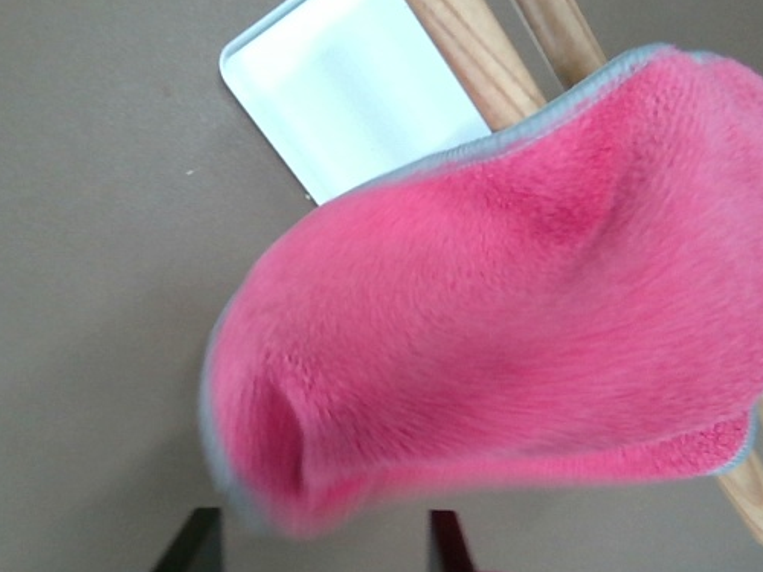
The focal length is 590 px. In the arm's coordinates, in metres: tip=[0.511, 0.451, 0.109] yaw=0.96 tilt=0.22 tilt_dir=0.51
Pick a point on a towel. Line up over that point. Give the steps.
Towel: at (566, 299)
Where the gripper would land: (291, 406)
Error right in the image ≈ 0.053 m
Error up in the image ≈ 0.069 m
Image right, in the arm's axes = (cos(yaw), sin(yaw)) = (cos(0.96), sin(0.96)) = (0.574, 0.819)
Image up, in the arm's axes = (-sin(yaw), cos(yaw)) = (-0.819, 0.574)
Move = error right × image right + error up × image up = 0.053 × (0.574, 0.819) + 0.069 × (-0.819, 0.574) = (-0.026, 0.083) m
Target = tip + move = (0.511, 0.451) + (-0.026, 0.083) = (0.485, 0.534) m
Distance to move = √((-0.026)² + 0.083²) = 0.087 m
Lined up before moving (within 0.02 m)? 0.087 ≥ 0.02, so no
